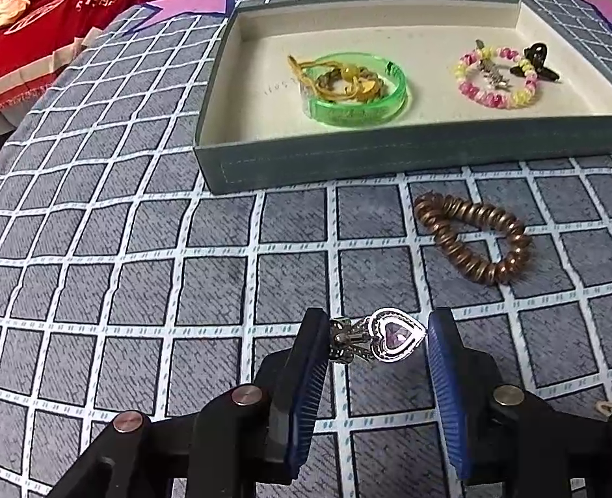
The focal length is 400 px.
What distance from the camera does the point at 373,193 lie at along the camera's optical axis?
0.701 ft

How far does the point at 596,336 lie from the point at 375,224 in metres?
0.125

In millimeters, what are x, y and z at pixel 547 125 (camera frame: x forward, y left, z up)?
(192, -137, 70)

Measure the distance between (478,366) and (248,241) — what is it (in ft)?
0.464

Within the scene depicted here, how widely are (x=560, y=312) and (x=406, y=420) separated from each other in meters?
0.088

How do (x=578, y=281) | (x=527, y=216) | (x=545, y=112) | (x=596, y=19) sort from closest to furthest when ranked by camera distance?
(x=578, y=281) < (x=527, y=216) < (x=545, y=112) < (x=596, y=19)

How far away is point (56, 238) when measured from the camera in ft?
0.728

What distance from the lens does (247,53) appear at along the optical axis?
32.6 cm

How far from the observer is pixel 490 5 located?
315 mm

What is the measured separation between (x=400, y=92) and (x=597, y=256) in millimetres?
159

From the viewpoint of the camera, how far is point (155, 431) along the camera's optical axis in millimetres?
77

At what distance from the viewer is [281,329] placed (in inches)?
6.90

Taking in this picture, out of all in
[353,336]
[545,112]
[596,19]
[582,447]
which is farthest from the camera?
[596,19]

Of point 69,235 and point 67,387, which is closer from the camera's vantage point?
point 67,387

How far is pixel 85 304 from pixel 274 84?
203 mm

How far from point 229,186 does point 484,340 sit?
154 millimetres

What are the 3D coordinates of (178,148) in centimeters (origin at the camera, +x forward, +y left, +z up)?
(25.8, 8.8, 6.5)

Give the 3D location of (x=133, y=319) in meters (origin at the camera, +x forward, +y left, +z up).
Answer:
(0.186, 0.087, -0.035)

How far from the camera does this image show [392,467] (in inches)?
5.30

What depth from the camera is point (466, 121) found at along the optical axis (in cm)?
19.0

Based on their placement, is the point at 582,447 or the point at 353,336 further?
the point at 353,336

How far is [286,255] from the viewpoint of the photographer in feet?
0.642

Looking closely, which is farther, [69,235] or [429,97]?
[429,97]
